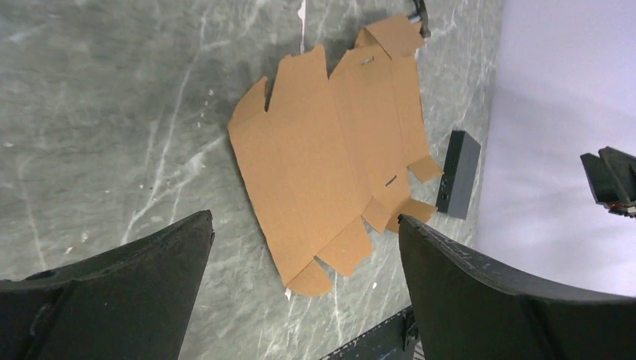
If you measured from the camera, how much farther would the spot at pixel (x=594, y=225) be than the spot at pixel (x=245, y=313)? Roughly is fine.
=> 35 cm.
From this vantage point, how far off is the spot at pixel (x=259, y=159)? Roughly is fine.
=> 30 cm.
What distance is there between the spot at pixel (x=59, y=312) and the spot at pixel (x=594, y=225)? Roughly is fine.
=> 89 cm.
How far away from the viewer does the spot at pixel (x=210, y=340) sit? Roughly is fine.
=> 31 cm.
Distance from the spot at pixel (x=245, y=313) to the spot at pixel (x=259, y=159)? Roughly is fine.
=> 16 cm.
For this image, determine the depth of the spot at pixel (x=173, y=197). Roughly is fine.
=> 27 cm.
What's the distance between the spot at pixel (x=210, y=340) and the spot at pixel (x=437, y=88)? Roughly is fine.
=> 51 cm.
